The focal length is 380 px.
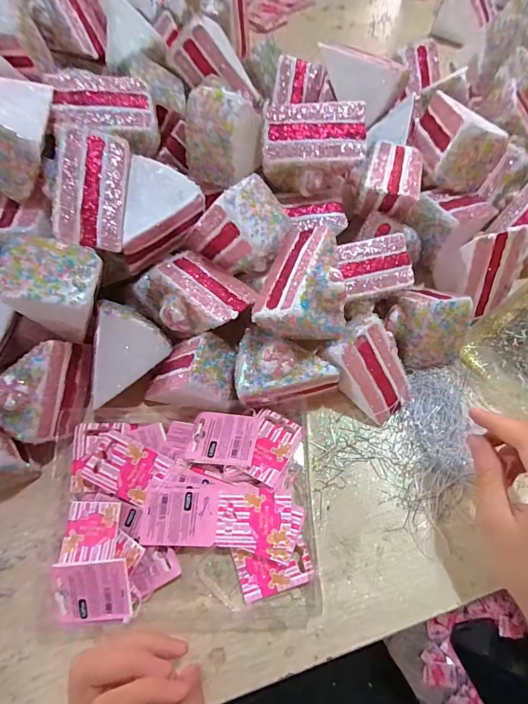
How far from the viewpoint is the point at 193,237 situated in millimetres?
351

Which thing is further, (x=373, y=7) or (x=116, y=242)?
(x=373, y=7)

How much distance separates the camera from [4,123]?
0.970ft

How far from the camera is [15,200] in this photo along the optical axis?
0.333 m

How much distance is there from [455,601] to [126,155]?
43.3 centimetres

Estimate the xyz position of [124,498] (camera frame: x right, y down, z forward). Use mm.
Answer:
(-112, 121, 300)

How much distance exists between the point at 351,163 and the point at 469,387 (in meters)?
0.226

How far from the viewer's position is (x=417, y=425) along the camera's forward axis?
326 mm

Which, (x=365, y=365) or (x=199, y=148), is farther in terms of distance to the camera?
(x=199, y=148)

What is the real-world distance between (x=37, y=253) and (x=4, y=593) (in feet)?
0.885

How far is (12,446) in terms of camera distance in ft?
1.030

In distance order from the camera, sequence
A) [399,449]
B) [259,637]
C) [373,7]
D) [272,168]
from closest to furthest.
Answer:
[259,637], [399,449], [272,168], [373,7]

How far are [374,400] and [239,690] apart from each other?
0.811 feet

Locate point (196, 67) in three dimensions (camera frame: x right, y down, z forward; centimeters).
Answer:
(-6.5, -28.3, 44.0)

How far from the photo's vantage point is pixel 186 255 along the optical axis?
1.151 feet

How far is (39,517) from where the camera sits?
12.81 inches

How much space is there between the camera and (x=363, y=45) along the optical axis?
0.615 meters

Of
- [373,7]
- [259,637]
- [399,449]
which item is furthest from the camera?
[373,7]

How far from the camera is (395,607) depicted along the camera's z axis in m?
0.264

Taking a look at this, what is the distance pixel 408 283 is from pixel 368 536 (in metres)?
0.224

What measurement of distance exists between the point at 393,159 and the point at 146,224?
0.224 metres

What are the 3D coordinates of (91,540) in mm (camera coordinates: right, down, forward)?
(-135, 150, 289)
